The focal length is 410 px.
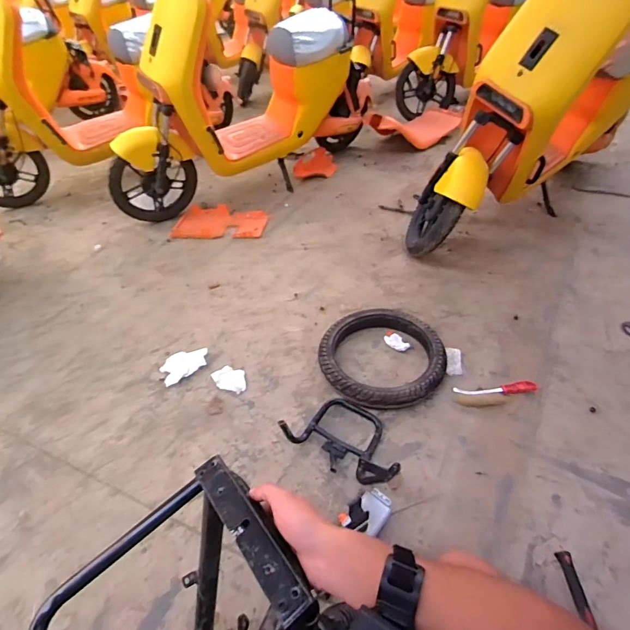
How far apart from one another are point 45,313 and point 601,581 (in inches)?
66.69

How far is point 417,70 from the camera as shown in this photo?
2.427 m

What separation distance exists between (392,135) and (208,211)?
1.233 m

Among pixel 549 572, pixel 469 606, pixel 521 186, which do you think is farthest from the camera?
pixel 521 186

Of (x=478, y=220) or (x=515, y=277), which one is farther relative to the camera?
(x=478, y=220)

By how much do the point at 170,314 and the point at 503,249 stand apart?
1.257 metres

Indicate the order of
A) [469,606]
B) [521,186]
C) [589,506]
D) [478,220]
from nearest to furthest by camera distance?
[469,606] → [589,506] → [521,186] → [478,220]

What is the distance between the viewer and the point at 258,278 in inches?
59.85

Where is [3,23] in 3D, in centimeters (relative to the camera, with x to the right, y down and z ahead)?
(-116.4, -109.0, 152.5)

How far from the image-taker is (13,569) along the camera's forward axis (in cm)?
83.4

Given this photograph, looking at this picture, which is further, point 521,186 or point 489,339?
point 521,186

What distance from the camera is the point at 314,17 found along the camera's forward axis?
1680 millimetres

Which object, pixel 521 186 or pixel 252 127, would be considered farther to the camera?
pixel 252 127

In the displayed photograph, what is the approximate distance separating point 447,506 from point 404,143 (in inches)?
79.86

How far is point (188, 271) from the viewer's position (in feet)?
5.173

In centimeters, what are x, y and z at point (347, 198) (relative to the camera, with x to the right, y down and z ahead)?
(15.6, -55.1, 193.2)

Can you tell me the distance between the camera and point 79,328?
4.426 feet

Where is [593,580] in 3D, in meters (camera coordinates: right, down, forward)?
(0.550, 0.524, 0.807)

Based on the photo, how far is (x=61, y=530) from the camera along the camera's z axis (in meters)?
0.896

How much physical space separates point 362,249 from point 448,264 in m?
0.328

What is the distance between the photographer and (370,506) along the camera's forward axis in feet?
2.919

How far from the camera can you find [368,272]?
149.5cm

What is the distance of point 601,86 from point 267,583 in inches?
73.35
